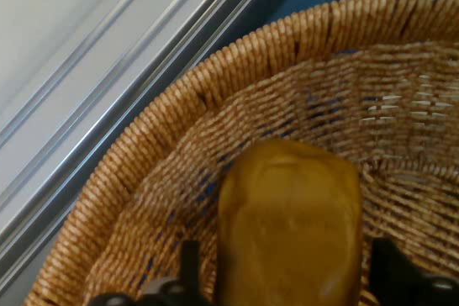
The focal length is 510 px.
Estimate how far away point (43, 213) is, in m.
0.313
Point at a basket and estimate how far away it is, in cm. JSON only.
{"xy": [131, 182], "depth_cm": 19.9}
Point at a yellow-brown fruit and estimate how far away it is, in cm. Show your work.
Pixel: (291, 232)
Endpoints: (218, 237), (363, 243)
Size in the image = √((363 − 218)² + (243 − 237)²) = 145 px
Real size ≈ 5.3 cm
Depth = focal length × real size ÷ size in the image = 510 × 5.3 ÷ 145 = 18.6 cm
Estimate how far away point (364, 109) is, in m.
0.227
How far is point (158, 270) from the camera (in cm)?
22.9
